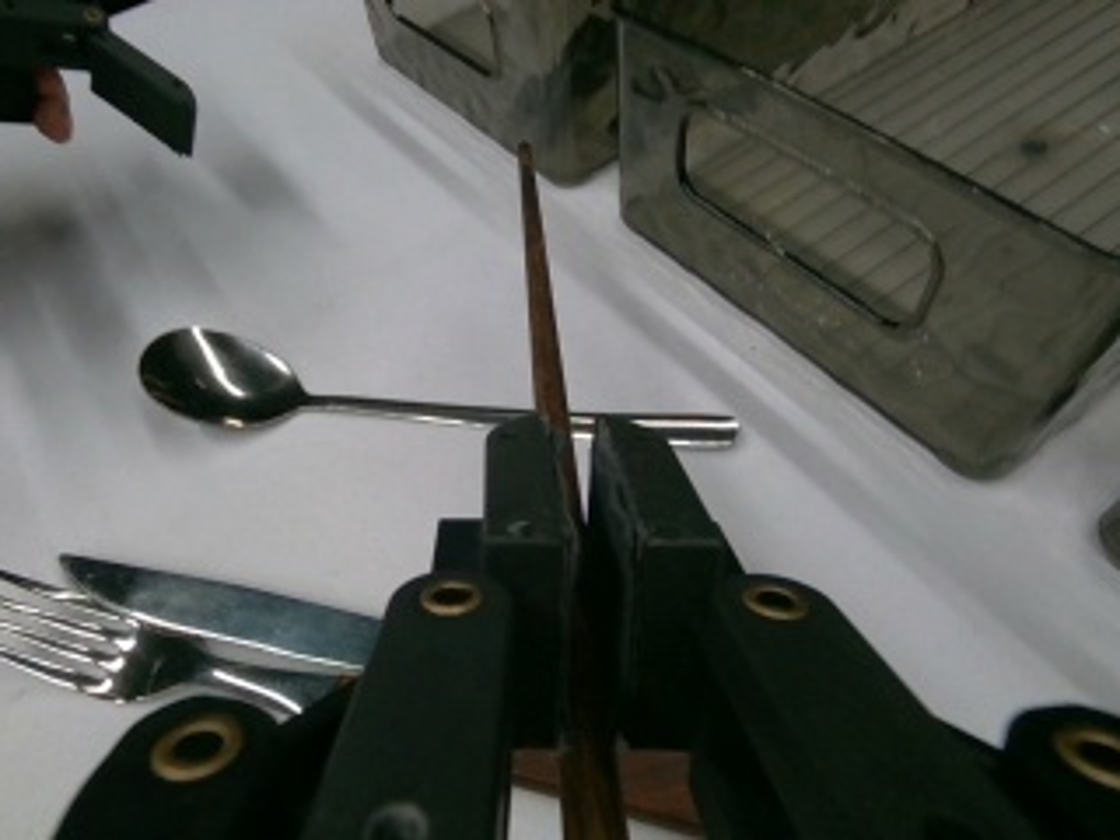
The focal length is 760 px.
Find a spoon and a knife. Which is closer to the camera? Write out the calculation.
Spoon: at (218, 376), depth ≈ 24.1 cm
Knife: at (306, 635), depth ≈ 19.1 cm
Depths: 19.1 < 24.1
Answer: knife
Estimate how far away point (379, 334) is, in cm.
25.9
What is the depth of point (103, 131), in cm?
36.6
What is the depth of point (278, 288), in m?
0.281
